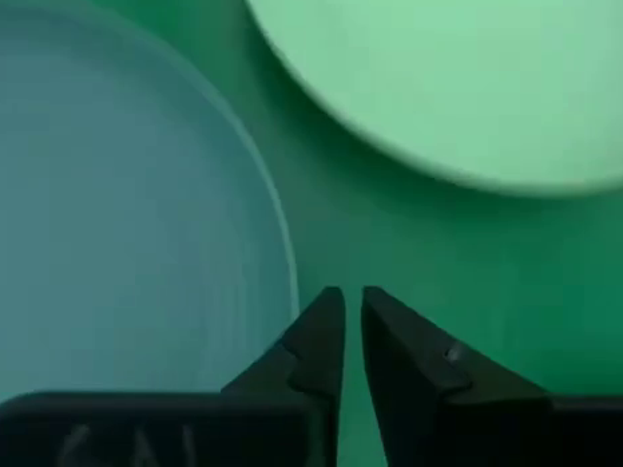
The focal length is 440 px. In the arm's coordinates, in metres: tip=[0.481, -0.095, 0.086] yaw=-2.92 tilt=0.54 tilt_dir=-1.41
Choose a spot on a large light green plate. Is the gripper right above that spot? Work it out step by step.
Large light green plate: at (536, 90)
Spot straight below the gripper: (323, 306)
Offset right in the picture ≈ 0.097 m
Offset up in the picture ≈ 0.097 m
Picture right, in the arm's axes = (cos(yaw), sin(yaw)) = (cos(-2.92), sin(-2.92)) = (-0.976, -0.220)
Picture up, in the arm's axes = (-sin(yaw), cos(yaw)) = (0.220, -0.976)
Move = offset right · picture right + offset up · picture up = 0.097 · (-0.976, -0.220) + 0.097 · (0.220, -0.976) = (-0.073, -0.116) m
Goal = tip + move = (0.481, -0.095) + (-0.073, -0.116) = (0.408, -0.211) m
Distance to move = √((-0.073)² + (-0.116)²) = 0.137 m
Lined up (within 0.02 m)? 0.137 ≥ 0.02, so no
